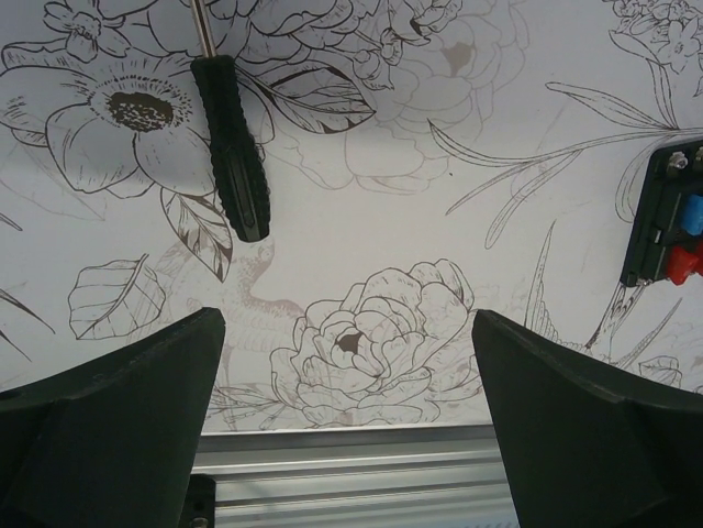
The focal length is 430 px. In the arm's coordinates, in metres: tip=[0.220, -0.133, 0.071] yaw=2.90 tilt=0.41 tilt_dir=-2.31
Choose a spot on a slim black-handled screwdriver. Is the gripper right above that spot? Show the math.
Slim black-handled screwdriver: at (237, 169)
Spot straight below the gripper: (310, 234)
Gap right in the image ≈ -0.030 m
Gap up in the image ≈ 0.038 m
Image right, in the arm's axes = (cos(yaw), sin(yaw)) = (cos(2.90), sin(2.90)) = (-0.971, 0.239)
Image up, in the arm's axes = (-sin(yaw), cos(yaw)) = (-0.239, -0.971)
Move = gap right · image right + gap up · image up = -0.030 · (-0.971, 0.239) + 0.038 · (-0.239, -0.971) = (0.020, -0.044) m
Target = tip + move = (0.220, -0.133) + (0.020, -0.044) = (0.240, -0.177) m
Length of the move = √(0.020² + (-0.044)²) = 0.048 m
Lined up (within 0.02 m)? 0.048 ≥ 0.02, so no
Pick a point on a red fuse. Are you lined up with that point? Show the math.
Red fuse: at (682, 264)
Spot straight below the gripper: (310, 234)
Gap right in the image ≈ 0.198 m
Gap up in the image ≈ -0.025 m
Image right, in the arm's axes = (cos(yaw), sin(yaw)) = (cos(2.90), sin(2.90)) = (-0.971, 0.239)
Image up, in the arm's axes = (-sin(yaw), cos(yaw)) = (-0.239, -0.971)
Move = gap right · image right + gap up · image up = 0.198 · (-0.971, 0.239) + (-0.025) · (-0.239, -0.971) = (-0.186, 0.072) m
Target = tip + move = (0.220, -0.133) + (-0.186, 0.072) = (0.034, -0.061) m
Length of the move = √((-0.186)² + 0.072²) = 0.199 m
Lined up (within 0.02 m)? 0.199 ≥ 0.02, so no
